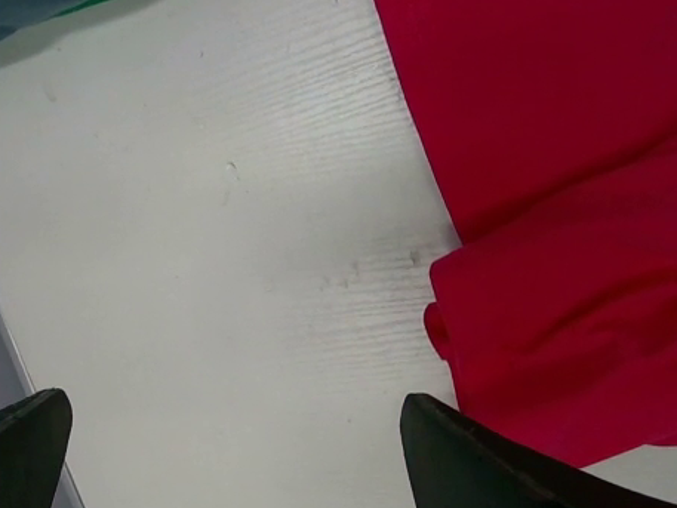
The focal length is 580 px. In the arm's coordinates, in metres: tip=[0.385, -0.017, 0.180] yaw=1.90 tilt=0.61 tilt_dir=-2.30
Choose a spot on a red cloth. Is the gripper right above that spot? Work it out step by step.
Red cloth: at (590, 191)
Spot straight below the gripper: (350, 261)
Error right in the picture ≈ 0.100 m
Error up in the picture ≈ 0.041 m
Picture right, in the arm's axes = (cos(yaw), sin(yaw)) = (cos(1.90), sin(1.90)) = (-0.323, 0.946)
Picture up, in the arm's axes = (-sin(yaw), cos(yaw)) = (-0.946, -0.323)
Move = error right · picture right + error up · picture up = 0.100 · (-0.323, 0.946) + 0.041 · (-0.946, -0.323) = (-0.071, 0.081) m
New position = tip + move = (0.385, -0.017) + (-0.071, 0.081) = (0.314, 0.064) m
Length of the move = √((-0.071)² + 0.081²) = 0.108 m
Lined up (within 0.02 m)? 0.108 ≥ 0.02, so no
